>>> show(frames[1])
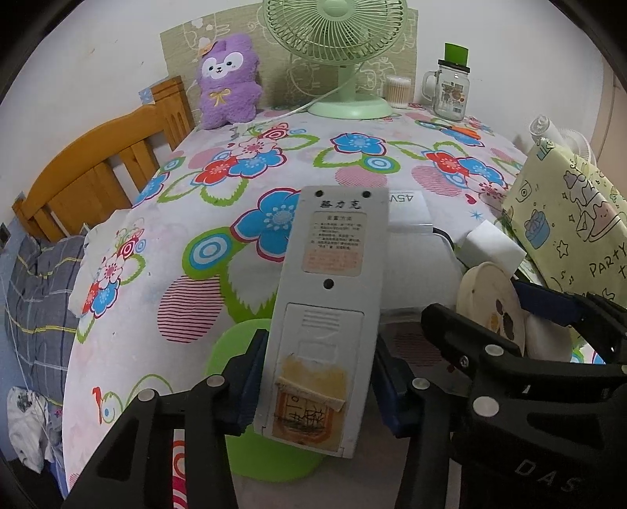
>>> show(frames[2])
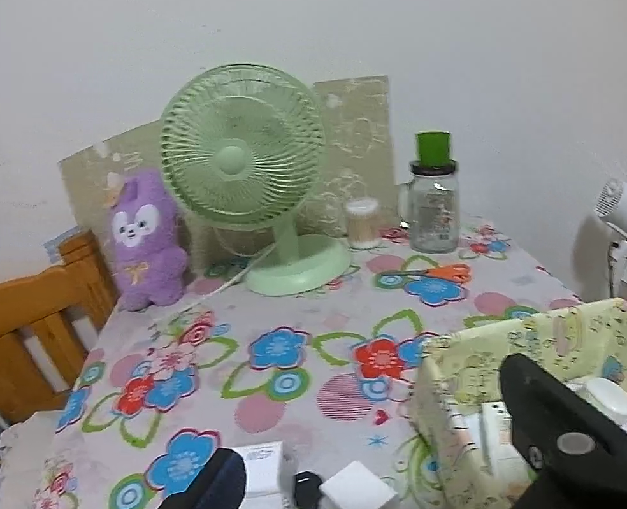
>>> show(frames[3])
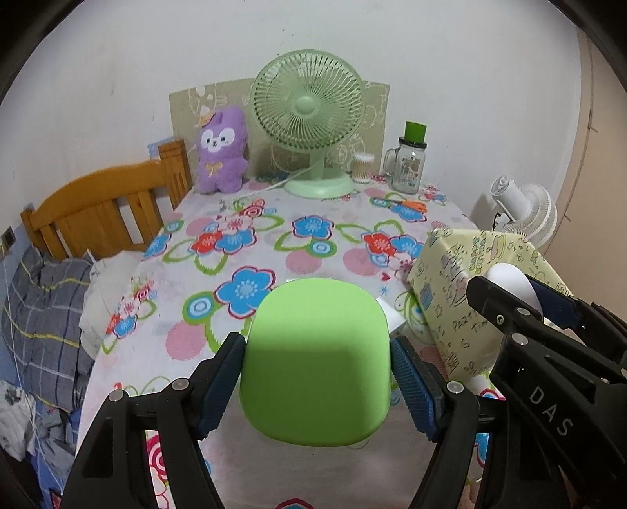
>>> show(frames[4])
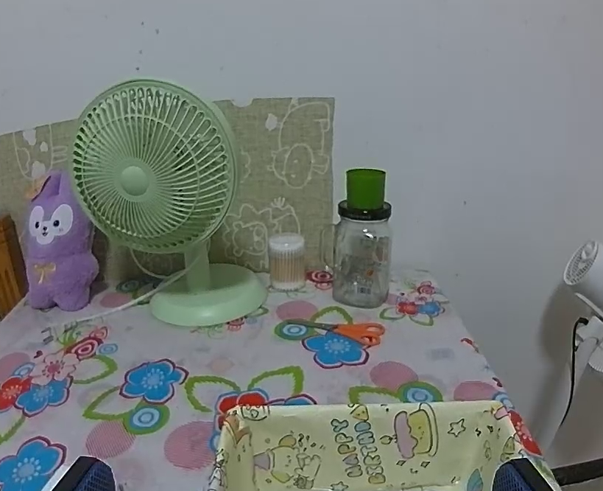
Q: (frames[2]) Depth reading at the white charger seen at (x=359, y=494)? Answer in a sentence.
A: Measured from the camera, the white charger seen at (x=359, y=494) is 9.2 inches away.
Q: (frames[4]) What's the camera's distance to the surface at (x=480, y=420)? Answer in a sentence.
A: In camera coordinates, the surface at (x=480, y=420) has a depth of 11.5 inches.
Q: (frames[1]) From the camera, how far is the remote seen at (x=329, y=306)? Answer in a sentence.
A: Looking through the camera, the remote seen at (x=329, y=306) is about 3.5 inches away.
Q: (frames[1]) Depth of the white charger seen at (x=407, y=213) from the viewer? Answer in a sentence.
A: Looking through the camera, the white charger seen at (x=407, y=213) is about 5.9 inches away.
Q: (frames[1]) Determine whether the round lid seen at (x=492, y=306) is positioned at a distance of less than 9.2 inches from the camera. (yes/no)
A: Yes.
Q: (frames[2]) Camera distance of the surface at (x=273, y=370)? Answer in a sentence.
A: The surface at (x=273, y=370) sits 16.2 inches from the camera.
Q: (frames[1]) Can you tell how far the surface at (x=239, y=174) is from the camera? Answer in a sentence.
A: The camera's distance to the surface at (x=239, y=174) comes out to 10.0 inches.
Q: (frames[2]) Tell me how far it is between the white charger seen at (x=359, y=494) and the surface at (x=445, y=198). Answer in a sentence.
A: The 3D distance between the white charger seen at (x=359, y=494) and the surface at (x=445, y=198) comes to 17.4 inches.
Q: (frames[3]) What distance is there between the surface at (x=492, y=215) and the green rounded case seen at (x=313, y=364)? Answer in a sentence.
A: From the surface at (x=492, y=215) to the green rounded case seen at (x=313, y=364) it is 42.1 inches.
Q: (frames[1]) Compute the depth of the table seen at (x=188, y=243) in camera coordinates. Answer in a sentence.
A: In camera coordinates, the table seen at (x=188, y=243) has a depth of 7.4 inches.
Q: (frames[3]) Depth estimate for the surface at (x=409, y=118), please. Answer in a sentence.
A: The surface at (x=409, y=118) lies at roughly 21.7 inches from the camera.
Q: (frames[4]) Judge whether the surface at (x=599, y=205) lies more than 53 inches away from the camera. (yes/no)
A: No.
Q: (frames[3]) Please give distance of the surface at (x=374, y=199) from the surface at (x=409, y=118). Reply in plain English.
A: Straight-line distance, the surface at (x=374, y=199) to the surface at (x=409, y=118): 12.2 inches.
